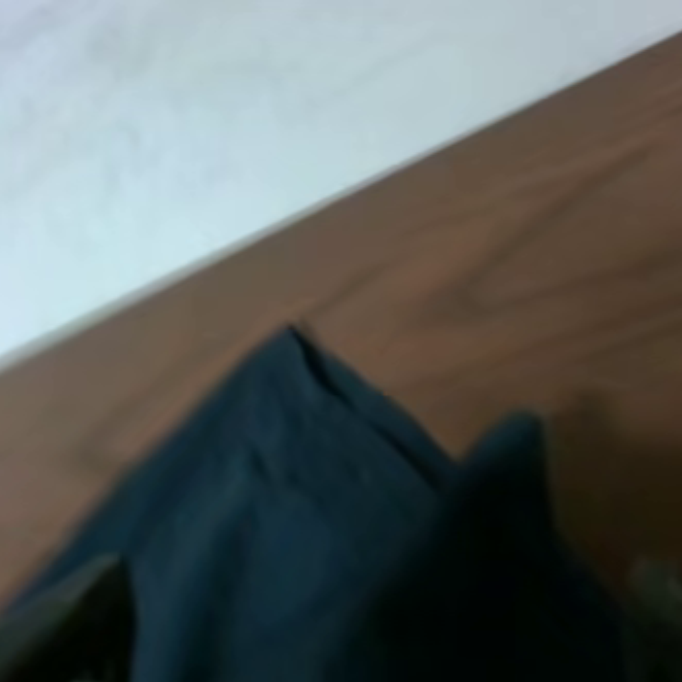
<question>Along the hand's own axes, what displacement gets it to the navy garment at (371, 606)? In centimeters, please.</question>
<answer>0.2 cm to the left, 8.2 cm down, 8.6 cm forward.</answer>
